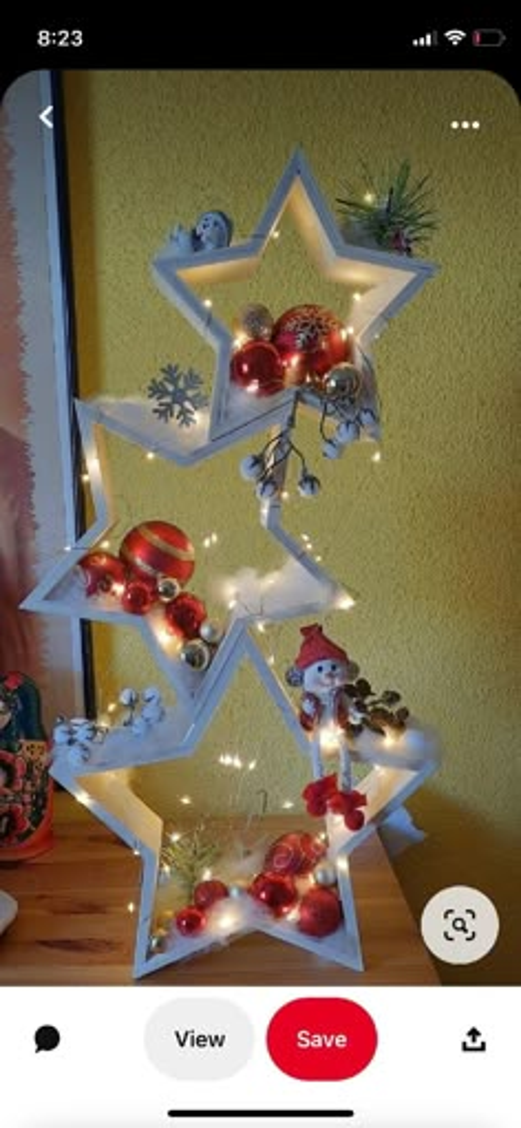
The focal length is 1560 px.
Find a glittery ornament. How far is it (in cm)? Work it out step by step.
Pixel: (310, 343)
Edge pixels: (290, 310), (327, 371)
Size in pixels = √((327 - 290)² + (371 - 310)²) = 71 px
True size ≈ 7.0 cm
Depth = focal length · true size / size in pixels = 1560 · 7.0 / 71 = 153.8 cm
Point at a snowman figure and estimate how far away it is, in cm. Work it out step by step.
Pixel: (327, 722)
Edge pixels: (316, 623), (349, 828)
Size in pixels = √((349 - 316)² + (828 - 623)²) = 208 px
True size ≈ 20.8 cm
Depth = focal length · true size / size in pixels = 1560 · 20.8 / 208 = 156.0 cm
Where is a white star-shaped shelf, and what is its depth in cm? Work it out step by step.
Pixel: (243, 912)
Edge pixels: (76, 797), (433, 771)
Size in pixels = √((433 - 76)² + (797 - 771)²) = 358 px
True size ≈ 36.1 cm
Depth = focal length · true size / size in pixels = 1560 · 36.1 / 358 = 157.3 cm
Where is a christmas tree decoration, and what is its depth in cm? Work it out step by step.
Pixel: (250, 597)
Edge pixels: (224, 941), (296, 160)
Size in pixels = √((296 - 224)² + (941 - 160)²) = 784 px
True size ≈ 78.4 cm
Depth = focal length · true size / size in pixels = 1560 · 78.4 / 784 = 156.0 cm
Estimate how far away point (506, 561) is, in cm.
182.8
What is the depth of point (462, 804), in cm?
190.4
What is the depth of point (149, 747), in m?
1.557
